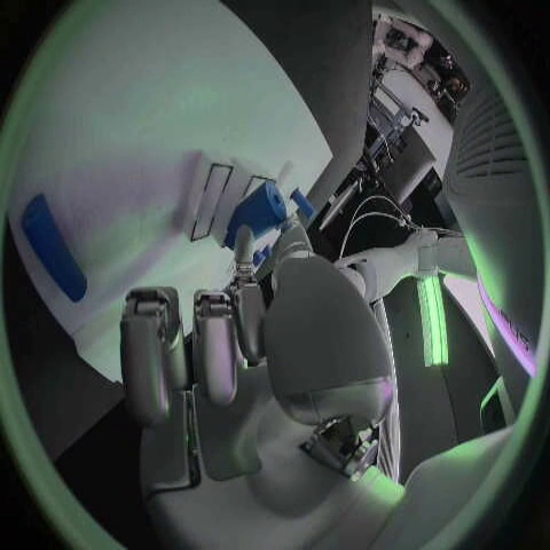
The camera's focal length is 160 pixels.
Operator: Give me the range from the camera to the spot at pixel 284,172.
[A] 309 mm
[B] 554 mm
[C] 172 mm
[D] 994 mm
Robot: C
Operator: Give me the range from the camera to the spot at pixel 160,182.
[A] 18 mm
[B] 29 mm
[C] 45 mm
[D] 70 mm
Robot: D
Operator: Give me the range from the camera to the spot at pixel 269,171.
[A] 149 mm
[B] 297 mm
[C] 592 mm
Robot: A
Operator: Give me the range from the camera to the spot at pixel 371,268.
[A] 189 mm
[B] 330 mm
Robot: B
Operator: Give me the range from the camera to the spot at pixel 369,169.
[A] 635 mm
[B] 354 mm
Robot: A
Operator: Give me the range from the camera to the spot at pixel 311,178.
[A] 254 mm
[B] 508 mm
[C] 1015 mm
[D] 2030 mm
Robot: A
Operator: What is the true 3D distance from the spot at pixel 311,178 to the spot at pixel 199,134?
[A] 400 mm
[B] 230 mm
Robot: B
